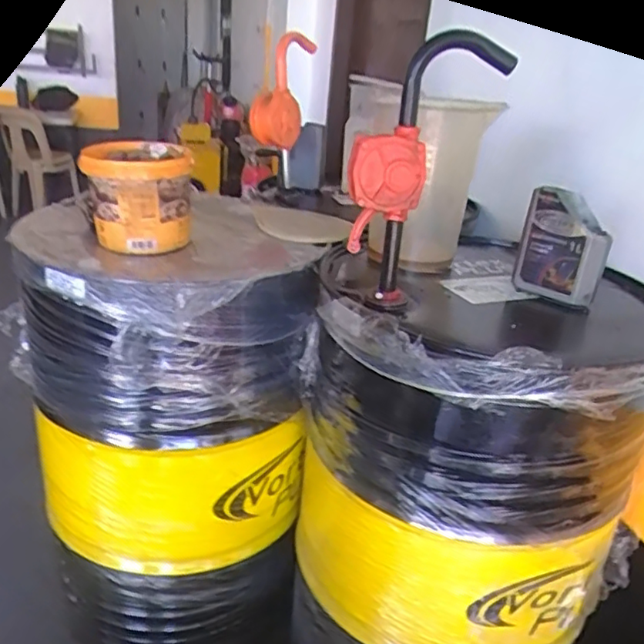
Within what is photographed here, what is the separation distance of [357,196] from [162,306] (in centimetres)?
32.9

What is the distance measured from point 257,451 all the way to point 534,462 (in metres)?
0.493

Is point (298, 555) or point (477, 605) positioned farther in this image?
point (298, 555)

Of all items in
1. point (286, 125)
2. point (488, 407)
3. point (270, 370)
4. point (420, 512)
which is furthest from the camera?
point (286, 125)

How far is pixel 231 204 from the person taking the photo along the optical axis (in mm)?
1374

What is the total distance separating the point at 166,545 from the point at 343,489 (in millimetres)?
381

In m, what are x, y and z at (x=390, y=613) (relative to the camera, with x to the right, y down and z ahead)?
(0.108, 0.461, 0.941)

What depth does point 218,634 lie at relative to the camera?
48.21 inches

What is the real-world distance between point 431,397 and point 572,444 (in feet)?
0.636

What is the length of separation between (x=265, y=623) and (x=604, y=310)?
3.114 ft

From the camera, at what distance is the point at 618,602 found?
1046 mm

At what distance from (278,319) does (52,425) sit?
447 mm

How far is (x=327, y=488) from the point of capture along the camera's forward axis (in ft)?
3.195

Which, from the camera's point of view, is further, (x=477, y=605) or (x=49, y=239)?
(x=49, y=239)

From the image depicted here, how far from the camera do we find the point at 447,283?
95.8 cm

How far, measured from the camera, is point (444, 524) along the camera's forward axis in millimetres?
841

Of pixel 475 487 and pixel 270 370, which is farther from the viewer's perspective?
pixel 270 370

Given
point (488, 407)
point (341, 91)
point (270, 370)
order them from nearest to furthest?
point (488, 407) → point (270, 370) → point (341, 91)

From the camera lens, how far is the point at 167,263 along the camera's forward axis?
0.991 m

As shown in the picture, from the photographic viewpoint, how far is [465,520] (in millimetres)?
831

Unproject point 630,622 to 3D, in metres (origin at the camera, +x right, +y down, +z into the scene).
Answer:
(0.537, 0.522, 1.035)

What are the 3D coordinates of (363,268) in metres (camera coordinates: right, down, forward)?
(0.075, -0.097, 1.082)

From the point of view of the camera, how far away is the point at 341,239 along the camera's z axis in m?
1.070
